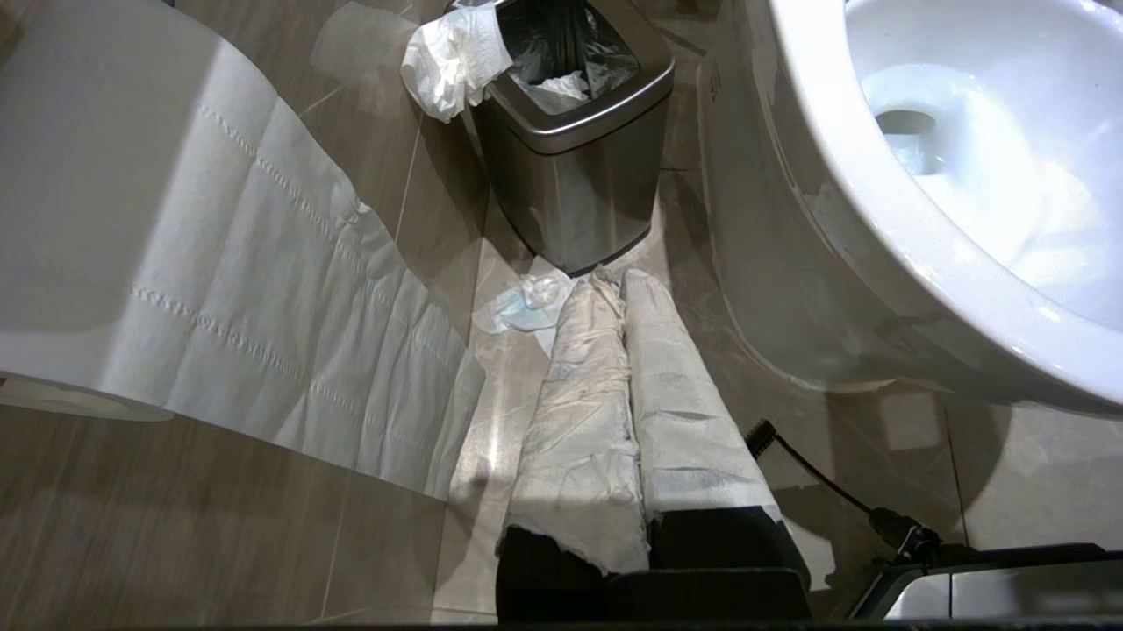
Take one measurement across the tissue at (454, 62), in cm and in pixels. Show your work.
True size ~ 10.1 cm
Edges: (408, 90), (501, 34)
Apparent size = sqrt((501 - 408)**2 + (90 - 34)**2) = 109 px
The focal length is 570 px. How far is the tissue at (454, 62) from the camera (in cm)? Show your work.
Distance from the camera = focal length * true size / apparent size = 570 * 10.1 / 109 = 52.8 cm
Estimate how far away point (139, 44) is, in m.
0.141
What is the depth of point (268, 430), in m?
0.188
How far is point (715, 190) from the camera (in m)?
0.804
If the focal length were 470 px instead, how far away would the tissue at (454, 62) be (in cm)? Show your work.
Distance from the camera = focal length * true size / apparent size = 470 * 10.1 / 109 = 43.6 cm
